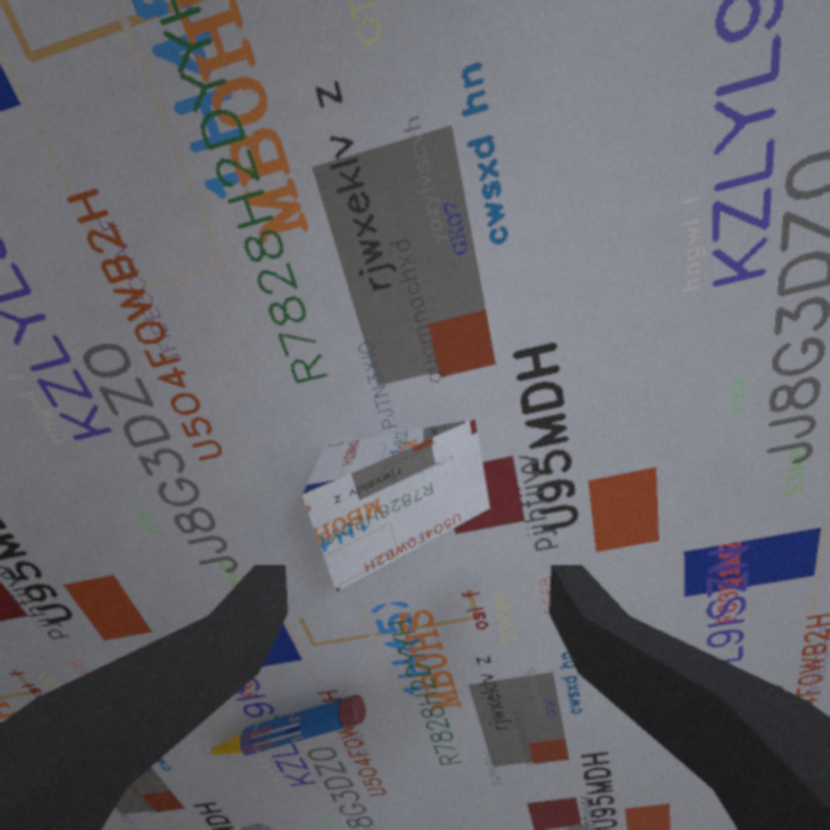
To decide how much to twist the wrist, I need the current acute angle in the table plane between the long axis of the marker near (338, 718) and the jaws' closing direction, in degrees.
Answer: 24°.
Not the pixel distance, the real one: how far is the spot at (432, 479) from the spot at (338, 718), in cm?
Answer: 14 cm.
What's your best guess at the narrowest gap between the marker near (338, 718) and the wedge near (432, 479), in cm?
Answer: 10 cm.
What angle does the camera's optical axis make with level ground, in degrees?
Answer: 67°.
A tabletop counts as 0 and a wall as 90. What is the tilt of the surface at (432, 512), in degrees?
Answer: 30°.
